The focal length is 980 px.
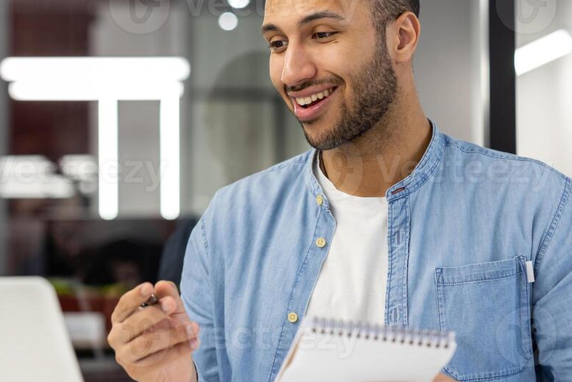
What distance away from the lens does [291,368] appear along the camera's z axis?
99cm

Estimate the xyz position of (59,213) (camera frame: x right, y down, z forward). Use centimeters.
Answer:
(-54, 5, 231)

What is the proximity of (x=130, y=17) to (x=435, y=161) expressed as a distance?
3.13 ft

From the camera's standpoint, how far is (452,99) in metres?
2.36

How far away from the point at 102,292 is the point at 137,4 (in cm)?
70

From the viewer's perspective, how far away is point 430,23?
2.37m

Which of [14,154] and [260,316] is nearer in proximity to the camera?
[260,316]

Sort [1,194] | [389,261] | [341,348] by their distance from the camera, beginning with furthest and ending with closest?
[1,194] > [389,261] > [341,348]

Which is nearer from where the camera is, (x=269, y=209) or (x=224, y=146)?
(x=269, y=209)

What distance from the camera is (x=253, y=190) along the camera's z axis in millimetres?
1828

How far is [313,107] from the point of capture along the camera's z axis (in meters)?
1.72

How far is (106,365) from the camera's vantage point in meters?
2.35

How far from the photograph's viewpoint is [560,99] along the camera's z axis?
299 cm

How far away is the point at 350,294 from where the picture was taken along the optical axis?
164 cm

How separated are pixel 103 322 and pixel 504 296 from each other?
1095mm

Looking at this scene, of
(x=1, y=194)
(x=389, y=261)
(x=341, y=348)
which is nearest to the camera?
(x=341, y=348)

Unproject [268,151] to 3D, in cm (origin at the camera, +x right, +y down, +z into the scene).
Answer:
(-4, -9, 234)

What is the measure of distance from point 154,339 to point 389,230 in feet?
1.78

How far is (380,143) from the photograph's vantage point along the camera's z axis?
68.9 inches

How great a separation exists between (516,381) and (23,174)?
4.15 ft

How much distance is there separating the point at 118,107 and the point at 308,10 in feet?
2.51

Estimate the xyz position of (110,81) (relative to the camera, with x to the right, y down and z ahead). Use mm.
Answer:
(-422, -265, 2328)
